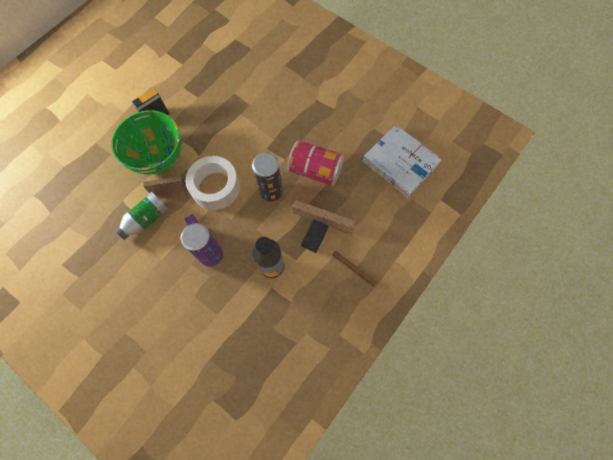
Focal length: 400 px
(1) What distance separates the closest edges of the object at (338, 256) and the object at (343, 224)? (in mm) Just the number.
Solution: 51
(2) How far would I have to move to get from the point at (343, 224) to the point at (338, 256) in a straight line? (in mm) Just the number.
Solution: 68
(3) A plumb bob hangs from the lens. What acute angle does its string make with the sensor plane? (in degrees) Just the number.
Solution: 71
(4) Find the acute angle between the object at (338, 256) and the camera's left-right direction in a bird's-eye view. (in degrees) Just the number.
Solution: 39
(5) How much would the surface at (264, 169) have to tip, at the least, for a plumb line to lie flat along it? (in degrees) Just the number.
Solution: 87
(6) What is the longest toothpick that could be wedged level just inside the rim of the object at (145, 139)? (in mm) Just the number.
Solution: 142
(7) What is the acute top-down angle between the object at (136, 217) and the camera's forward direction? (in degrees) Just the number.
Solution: 46
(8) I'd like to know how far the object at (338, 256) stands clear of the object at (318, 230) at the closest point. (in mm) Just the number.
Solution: 33
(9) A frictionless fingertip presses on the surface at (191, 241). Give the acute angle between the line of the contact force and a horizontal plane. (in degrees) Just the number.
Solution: 89
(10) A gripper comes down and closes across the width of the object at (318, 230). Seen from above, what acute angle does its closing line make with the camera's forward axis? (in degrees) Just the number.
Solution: 64
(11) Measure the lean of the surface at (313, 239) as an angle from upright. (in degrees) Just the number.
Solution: 89
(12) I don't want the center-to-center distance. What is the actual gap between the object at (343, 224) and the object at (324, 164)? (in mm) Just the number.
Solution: 63
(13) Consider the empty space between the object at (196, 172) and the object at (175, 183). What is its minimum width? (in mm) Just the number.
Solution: 8
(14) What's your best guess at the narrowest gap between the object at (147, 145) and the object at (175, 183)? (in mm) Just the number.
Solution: 17
